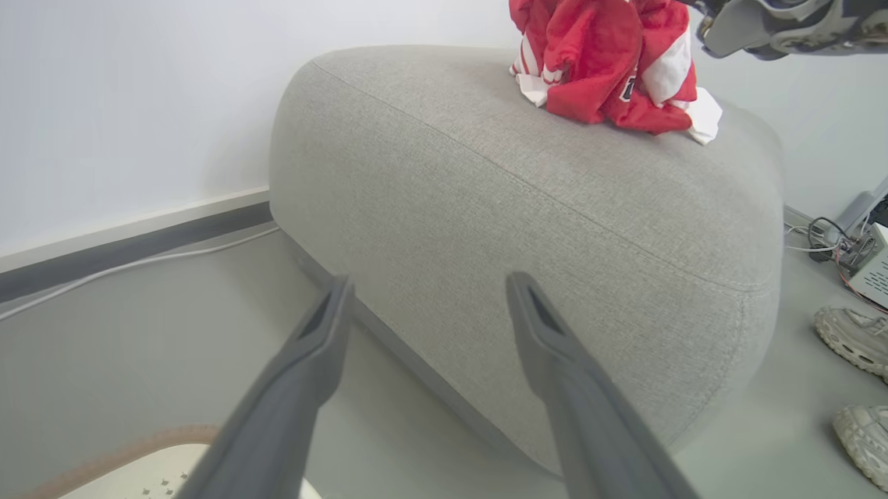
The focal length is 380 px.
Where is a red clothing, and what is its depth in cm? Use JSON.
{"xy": [601, 45], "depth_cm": 34.3}
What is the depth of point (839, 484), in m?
0.538
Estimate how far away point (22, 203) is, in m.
0.439
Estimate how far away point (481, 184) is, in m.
0.322
